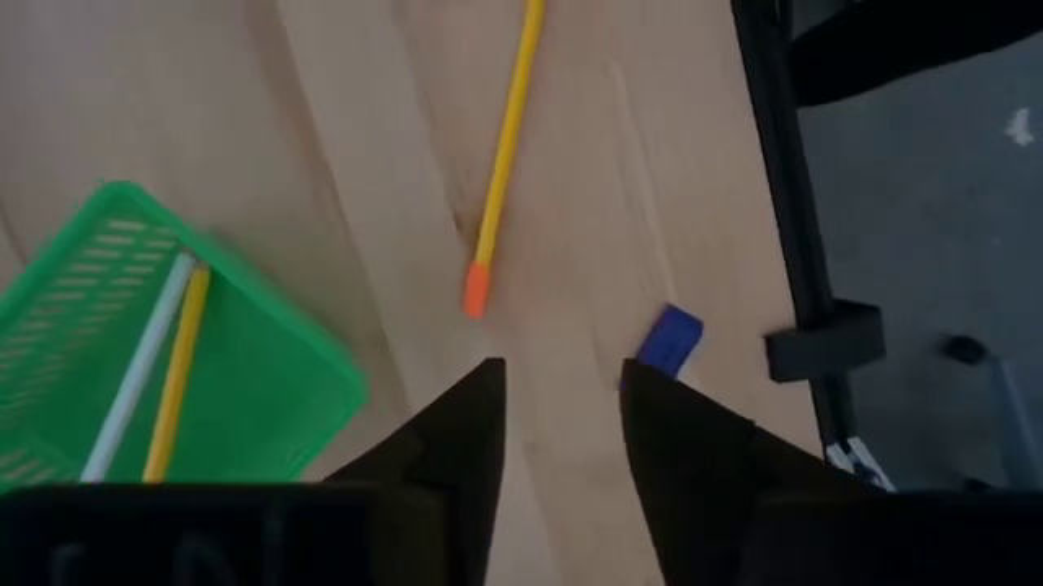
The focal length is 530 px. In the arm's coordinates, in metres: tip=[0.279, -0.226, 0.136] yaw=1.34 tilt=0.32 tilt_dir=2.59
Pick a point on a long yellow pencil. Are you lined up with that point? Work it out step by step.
Long yellow pencil: pixel (476, 290)
Spot straight below the gripper: (517, 323)
Gap right in the picture: about -0.019 m
Gap up in the picture: about 0.016 m
Picture right, in the arm's axes = (cos(yaw), sin(yaw)) = (cos(1.34), sin(1.34)) = (0.229, 0.973)
Picture up, in the arm's axes = (-sin(yaw), cos(yaw)) = (-0.973, 0.229)
Move = gap right * picture right + gap up * picture up = -0.019 * (0.229, 0.973) + 0.016 * (-0.973, 0.229) = (-0.020, -0.015) m
Goal = tip + move = (0.279, -0.226) + (-0.020, -0.015) = (0.259, -0.241) m
Distance to move = sqrt((-0.020)^2 + (-0.015)^2) = 0.025 m
Lined up (within 0.02 m)? 0.025 >= 0.02, so no
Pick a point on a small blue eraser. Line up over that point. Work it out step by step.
Small blue eraser: pixel (675, 334)
Spot straight below the gripper: (517, 323)
Gap right in the picture: about 0.077 m
Gap up in the picture: about -0.007 m
Picture right, in the arm's axes = (cos(yaw), sin(yaw)) = (cos(1.34), sin(1.34)) = (0.229, 0.973)
Picture up, in the arm's axes = (-sin(yaw), cos(yaw)) = (-0.973, 0.229)
Move = gap right * picture right + gap up * picture up = 0.077 * (0.229, 0.973) + (-0.007) * (-0.973, 0.229) = (0.024, 0.073) m
Goal = tip + move = (0.279, -0.226) + (0.024, 0.073) = (0.303, -0.153) m
Distance to move = sqrt(0.024^2 + 0.073^2) = 0.077 m
Lined up before moving (within 0.02 m)? 0.077 >= 0.02, so no
